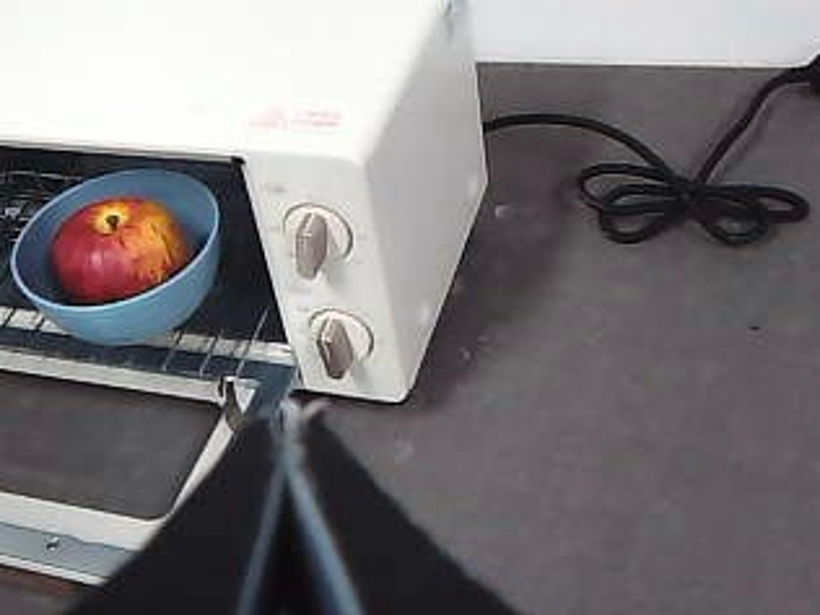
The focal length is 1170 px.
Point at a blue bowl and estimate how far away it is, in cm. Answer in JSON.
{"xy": [146, 315], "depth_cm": 62.3}
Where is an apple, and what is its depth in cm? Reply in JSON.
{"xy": [118, 247], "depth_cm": 64.0}
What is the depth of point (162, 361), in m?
0.714
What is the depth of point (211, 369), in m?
0.702
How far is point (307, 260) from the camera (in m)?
0.598
